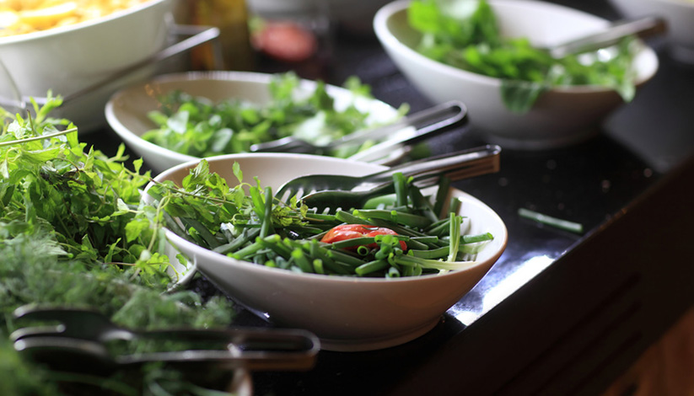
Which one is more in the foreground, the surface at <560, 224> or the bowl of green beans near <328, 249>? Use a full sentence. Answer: Comparing the surface at <560, 224> and the bowl of green beans near <328, 249>, the smaller distance from the camera belongs to the bowl of green beans near <328, 249>.
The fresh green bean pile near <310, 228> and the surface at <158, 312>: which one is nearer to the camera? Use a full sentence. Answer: Weighing the fresh green bean pile near <310, 228> against the surface at <158, 312> for camera distance, the nearer is the surface at <158, 312>.
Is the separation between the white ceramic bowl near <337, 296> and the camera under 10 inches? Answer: No.
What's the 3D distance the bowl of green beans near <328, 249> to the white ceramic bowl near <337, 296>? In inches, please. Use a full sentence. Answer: Taking depth into account, the bowl of green beans near <328, 249> and the white ceramic bowl near <337, 296> are 1.8 inches apart.
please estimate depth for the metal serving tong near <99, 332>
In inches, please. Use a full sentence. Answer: Looking through the camera, the metal serving tong near <99, 332> is about 23.3 inches away.
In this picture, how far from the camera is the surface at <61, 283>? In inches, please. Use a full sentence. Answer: The surface at <61, 283> has a depth from the camera of 24.1 inches.
